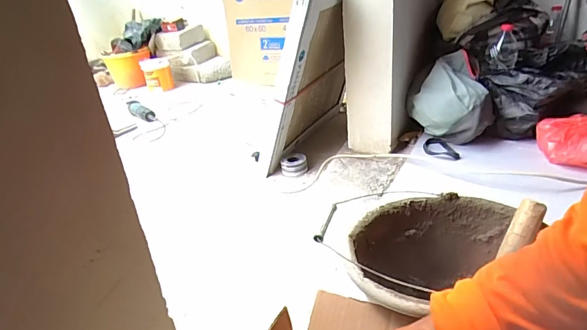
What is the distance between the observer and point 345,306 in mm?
516

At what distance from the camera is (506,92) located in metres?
1.187

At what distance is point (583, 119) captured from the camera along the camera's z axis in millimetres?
1098

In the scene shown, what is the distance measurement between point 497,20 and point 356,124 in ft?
1.827

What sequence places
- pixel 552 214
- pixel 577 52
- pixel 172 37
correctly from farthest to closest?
pixel 172 37, pixel 577 52, pixel 552 214

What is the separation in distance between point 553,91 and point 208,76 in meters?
1.989

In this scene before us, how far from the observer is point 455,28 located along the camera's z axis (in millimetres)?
1310

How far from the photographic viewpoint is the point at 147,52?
8.429 ft

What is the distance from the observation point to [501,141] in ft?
4.058

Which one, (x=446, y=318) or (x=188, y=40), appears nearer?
(x=446, y=318)

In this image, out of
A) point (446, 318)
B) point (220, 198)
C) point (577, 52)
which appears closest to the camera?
point (446, 318)

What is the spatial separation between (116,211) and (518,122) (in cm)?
116.0

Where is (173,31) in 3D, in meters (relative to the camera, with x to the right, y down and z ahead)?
(-0.775, -0.858, 2.580)

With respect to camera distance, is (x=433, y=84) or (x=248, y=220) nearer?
(x=433, y=84)

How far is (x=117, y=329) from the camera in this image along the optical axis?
0.481m

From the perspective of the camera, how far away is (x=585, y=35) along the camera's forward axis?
129.7 centimetres

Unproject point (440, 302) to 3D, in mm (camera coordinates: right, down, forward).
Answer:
(137, 128, 374)

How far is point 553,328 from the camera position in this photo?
0.328 m

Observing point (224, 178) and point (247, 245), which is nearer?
point (247, 245)

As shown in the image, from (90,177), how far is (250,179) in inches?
40.67

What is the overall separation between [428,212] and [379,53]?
646 millimetres

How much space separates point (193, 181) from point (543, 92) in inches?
52.58

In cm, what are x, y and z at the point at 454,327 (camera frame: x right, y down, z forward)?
(14.2, 14.3, 35.3)
